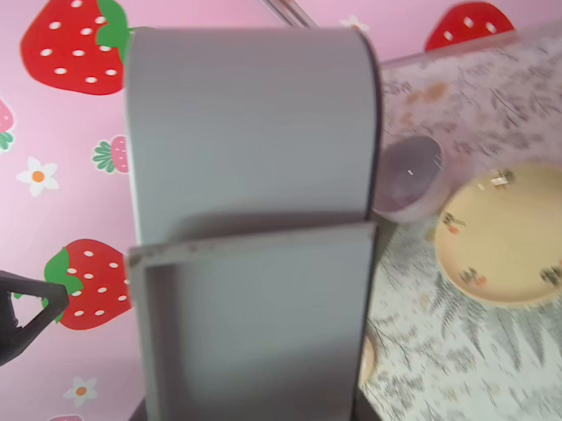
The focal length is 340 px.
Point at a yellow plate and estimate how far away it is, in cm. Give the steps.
Position in the image: (520, 236)
Endpoints: (504, 168), (537, 302)
Size in pixels = √((537 − 504)² + (302 − 168)²) = 138 px
Actual size ≈ 14.3 cm
Distance = focal length × actual size ÷ size in pixels = 340 × 14.3 ÷ 138 = 35.2 cm
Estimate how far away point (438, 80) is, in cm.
56.4
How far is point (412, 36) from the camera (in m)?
0.627
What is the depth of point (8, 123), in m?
0.569
